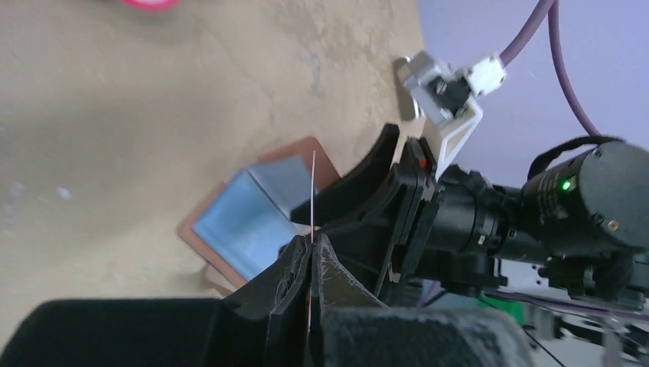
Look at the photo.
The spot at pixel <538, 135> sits 23.8 in from the camera.
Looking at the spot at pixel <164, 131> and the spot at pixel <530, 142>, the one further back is the spot at pixel <530, 142>.
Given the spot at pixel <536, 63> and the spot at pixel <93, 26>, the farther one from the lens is the spot at pixel <536, 63>.
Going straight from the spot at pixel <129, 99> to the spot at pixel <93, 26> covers 2.0 in.
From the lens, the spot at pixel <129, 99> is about 9.3 in away.
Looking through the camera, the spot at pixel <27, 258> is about 7.5 in away.
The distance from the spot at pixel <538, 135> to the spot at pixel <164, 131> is 24.6 in.
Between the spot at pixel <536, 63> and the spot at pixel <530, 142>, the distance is 5.6 in.
